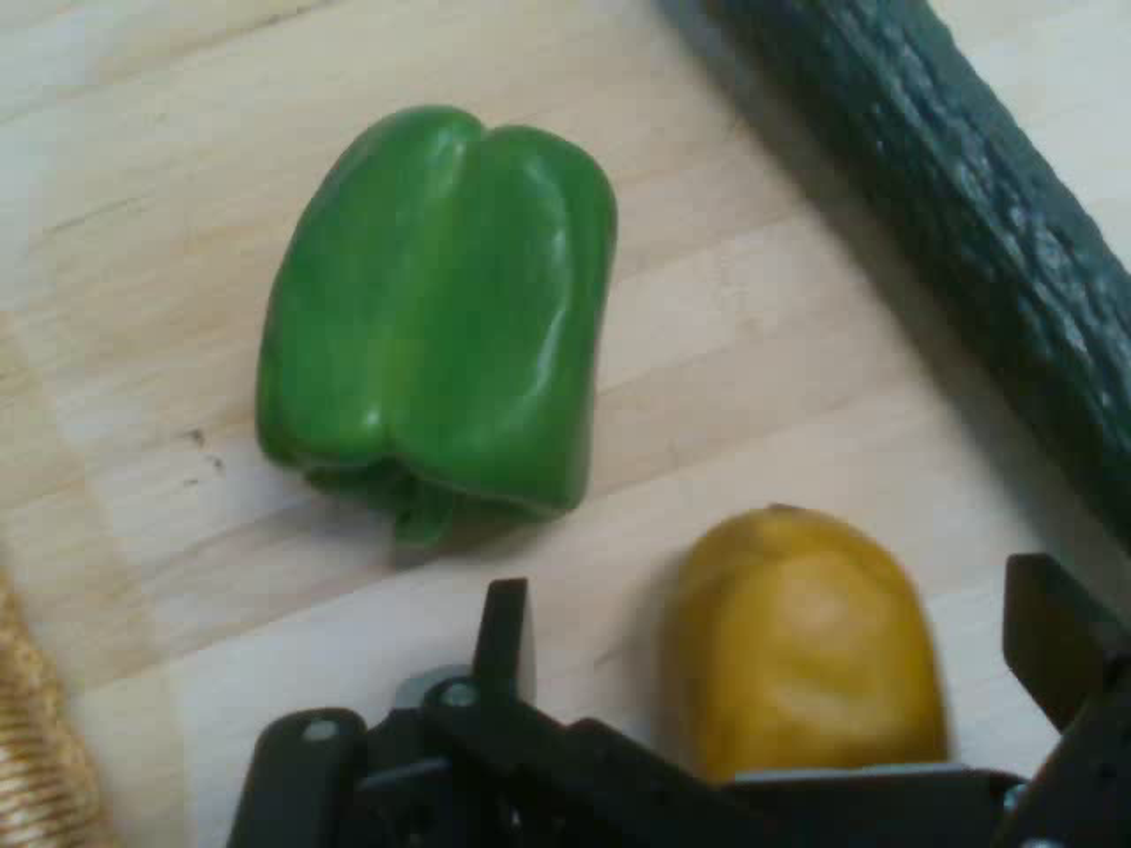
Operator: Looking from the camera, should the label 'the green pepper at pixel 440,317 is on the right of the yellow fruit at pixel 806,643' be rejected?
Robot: yes
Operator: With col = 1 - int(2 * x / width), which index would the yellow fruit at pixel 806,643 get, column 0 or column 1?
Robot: column 0
